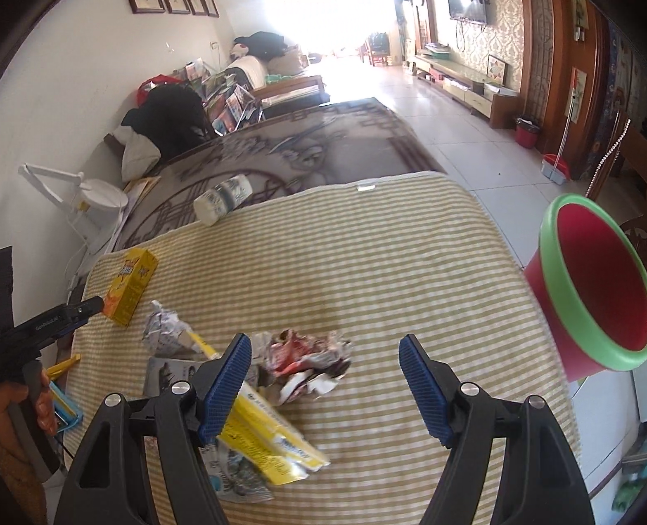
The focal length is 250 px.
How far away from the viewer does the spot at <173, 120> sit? 26.8 inches
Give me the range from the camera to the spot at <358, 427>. 7.3 inches
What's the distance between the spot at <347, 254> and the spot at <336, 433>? 7.6 inches
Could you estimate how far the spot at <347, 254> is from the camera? 11.6 inches
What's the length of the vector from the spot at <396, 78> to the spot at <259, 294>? 155.9 inches
